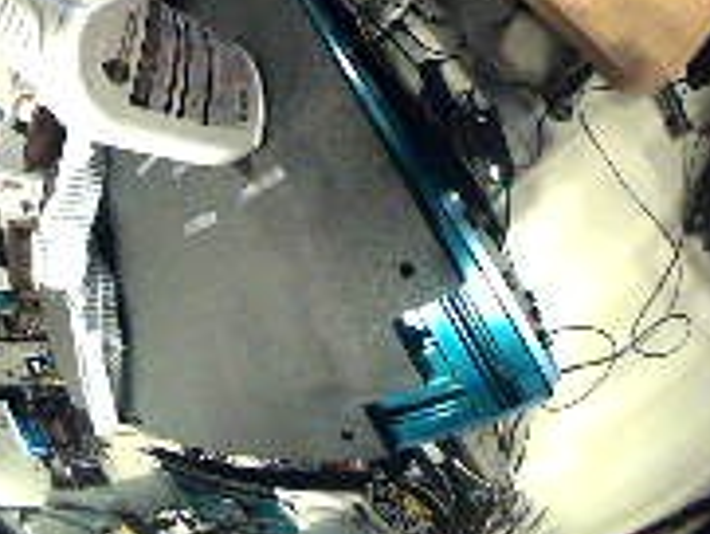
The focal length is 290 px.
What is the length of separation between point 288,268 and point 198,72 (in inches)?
5.64

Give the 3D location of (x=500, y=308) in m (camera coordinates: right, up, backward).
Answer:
(0.079, -0.028, -0.166)

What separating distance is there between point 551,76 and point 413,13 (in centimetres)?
55.5

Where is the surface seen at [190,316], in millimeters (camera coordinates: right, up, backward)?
(-149, -57, -270)

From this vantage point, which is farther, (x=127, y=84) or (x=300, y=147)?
(x=300, y=147)

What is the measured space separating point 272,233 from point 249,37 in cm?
17.9

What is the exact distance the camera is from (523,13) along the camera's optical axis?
0.652 meters

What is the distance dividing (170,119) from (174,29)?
0.064 meters

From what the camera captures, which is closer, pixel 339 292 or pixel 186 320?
pixel 339 292

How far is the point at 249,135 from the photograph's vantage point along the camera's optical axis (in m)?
0.185

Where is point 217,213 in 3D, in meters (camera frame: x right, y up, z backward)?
(-0.114, 0.037, -0.235)

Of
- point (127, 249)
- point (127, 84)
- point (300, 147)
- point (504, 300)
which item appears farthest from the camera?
point (127, 249)

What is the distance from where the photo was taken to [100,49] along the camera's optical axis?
84mm

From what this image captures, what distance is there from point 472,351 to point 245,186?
7.57 inches

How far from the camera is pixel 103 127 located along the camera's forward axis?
0.108 meters

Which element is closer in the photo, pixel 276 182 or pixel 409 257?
pixel 409 257

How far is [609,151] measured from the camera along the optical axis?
69.6 centimetres

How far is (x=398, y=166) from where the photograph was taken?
169 millimetres

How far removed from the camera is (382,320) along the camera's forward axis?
187 mm

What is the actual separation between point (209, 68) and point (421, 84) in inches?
34.91

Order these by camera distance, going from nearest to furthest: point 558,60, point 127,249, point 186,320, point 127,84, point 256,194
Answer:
point 127,84 < point 256,194 < point 186,320 < point 127,249 < point 558,60

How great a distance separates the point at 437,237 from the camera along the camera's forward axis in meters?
0.167

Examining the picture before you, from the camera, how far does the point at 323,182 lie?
0.187 meters
